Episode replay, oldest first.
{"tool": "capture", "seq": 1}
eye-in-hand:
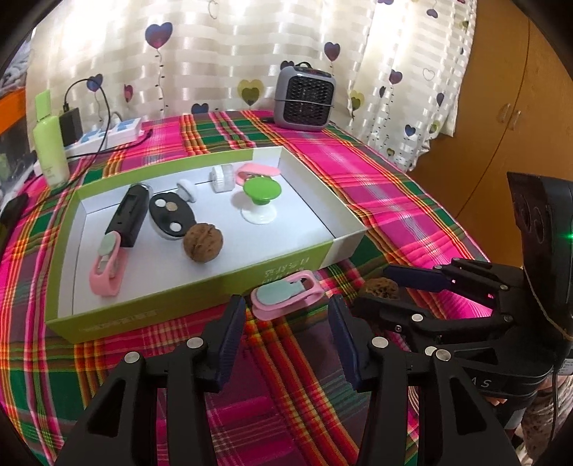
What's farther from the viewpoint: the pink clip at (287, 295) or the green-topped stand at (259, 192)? green-topped stand
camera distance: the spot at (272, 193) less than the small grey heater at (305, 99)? Yes
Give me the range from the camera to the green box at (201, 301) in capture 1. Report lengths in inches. 4.9
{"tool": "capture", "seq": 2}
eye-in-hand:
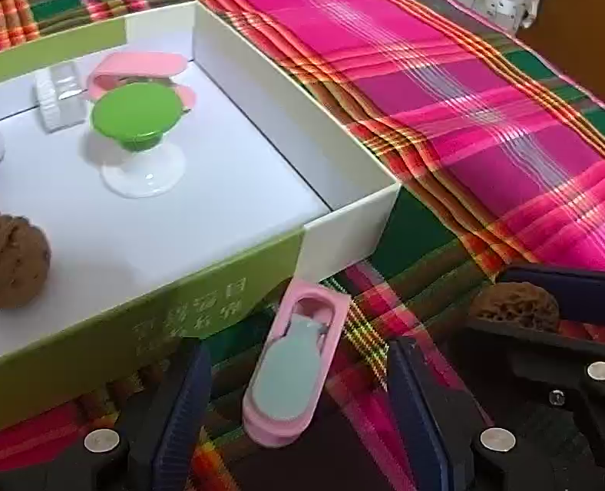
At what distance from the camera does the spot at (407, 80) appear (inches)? 9.9
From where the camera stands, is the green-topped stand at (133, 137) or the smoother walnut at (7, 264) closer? smoother walnut
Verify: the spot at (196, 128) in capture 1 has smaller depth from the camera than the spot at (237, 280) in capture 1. No
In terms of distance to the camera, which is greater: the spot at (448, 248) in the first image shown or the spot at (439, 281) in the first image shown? spot at (448, 248) in the first image shown
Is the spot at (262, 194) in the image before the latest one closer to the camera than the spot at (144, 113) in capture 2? No
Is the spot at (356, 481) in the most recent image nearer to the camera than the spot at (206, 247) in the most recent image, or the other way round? spot at (356, 481) in the most recent image
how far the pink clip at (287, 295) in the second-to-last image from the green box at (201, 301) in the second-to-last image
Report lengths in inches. 2.1
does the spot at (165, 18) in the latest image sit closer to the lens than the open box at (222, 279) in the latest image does No
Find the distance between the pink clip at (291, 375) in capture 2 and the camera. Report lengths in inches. 4.5
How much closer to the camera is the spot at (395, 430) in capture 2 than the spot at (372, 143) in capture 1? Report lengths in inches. 26.3
